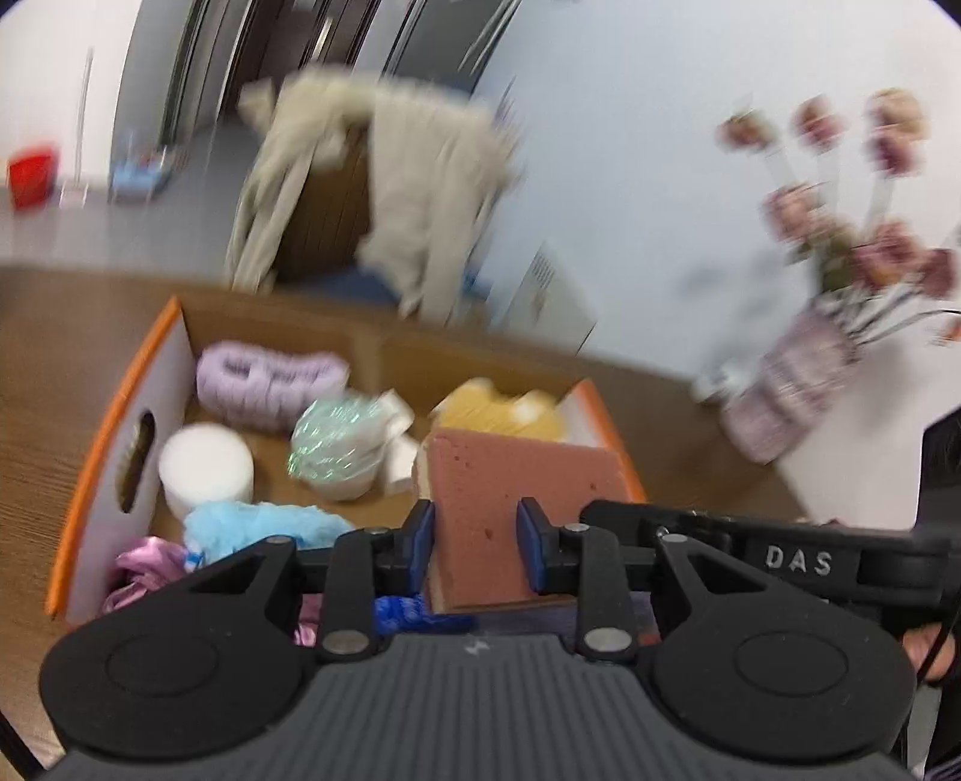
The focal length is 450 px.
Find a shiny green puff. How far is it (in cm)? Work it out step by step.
Pixel: (337, 445)
Endpoints: (320, 495), (358, 394)
Apparent size = √((358 - 320)² + (495 - 394)²) = 108 px
Real size ≈ 6.7 cm
Depth = focal length · real size / apparent size = 450 · 6.7 / 108 = 27.9 cm
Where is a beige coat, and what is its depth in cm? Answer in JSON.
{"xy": [385, 197], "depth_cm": 82.4}
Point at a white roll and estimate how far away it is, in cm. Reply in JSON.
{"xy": [204, 468], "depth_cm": 21.9}
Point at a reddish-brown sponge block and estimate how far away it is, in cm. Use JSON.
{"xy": [504, 504], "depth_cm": 15.9}
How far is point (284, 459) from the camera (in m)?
0.284
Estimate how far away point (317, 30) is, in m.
2.832
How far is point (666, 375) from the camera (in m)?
0.653
